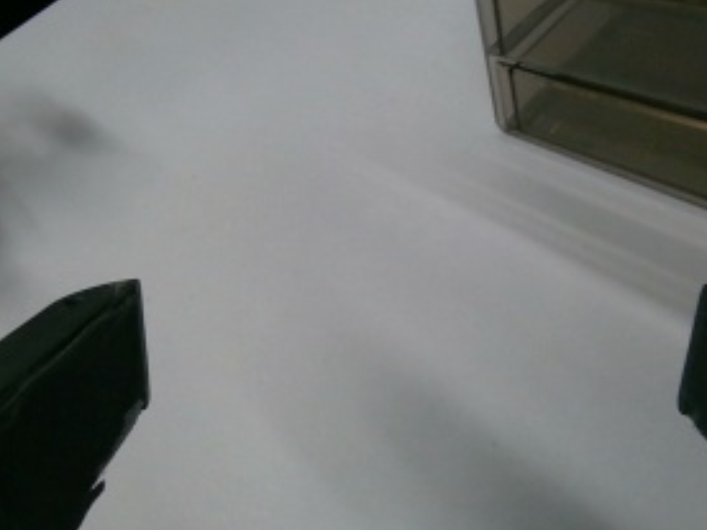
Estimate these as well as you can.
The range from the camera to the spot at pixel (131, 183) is 11.3 inches.
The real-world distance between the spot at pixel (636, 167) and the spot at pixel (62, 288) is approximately 9.6 inches.
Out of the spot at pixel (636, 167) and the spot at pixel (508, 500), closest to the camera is the spot at pixel (508, 500).
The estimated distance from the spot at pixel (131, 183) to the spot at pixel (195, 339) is 4.6 inches.
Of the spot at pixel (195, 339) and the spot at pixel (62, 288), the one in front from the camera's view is the spot at pixel (195, 339).
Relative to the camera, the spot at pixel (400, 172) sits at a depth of 8.8 inches.
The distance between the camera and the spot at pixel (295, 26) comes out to 12.6 inches.
